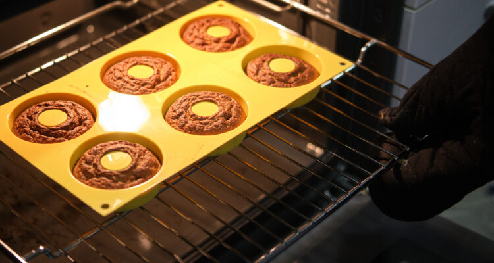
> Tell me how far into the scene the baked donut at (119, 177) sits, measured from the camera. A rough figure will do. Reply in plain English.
Maybe 720mm.
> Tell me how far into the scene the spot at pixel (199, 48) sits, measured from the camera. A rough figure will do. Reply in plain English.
Maybe 849mm.
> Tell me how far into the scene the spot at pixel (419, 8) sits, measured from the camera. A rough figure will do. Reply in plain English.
Maybe 850mm.
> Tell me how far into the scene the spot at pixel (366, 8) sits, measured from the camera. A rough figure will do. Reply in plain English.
Maybe 873mm.
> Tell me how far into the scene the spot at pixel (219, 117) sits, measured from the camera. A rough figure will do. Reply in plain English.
Maybe 772mm.
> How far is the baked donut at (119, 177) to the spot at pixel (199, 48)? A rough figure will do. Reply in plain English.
183mm or so.
